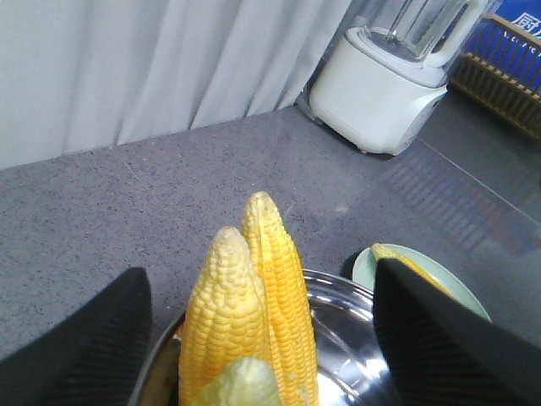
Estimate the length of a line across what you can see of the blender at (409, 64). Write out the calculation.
True span: about 20.6 cm
Edges: (350, 28), (446, 87)
Apparent span = sqrt((446 - 350)^2 + (87 - 28)^2) = 113 px
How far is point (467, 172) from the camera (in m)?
0.903
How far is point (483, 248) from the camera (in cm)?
70.2
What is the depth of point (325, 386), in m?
0.330
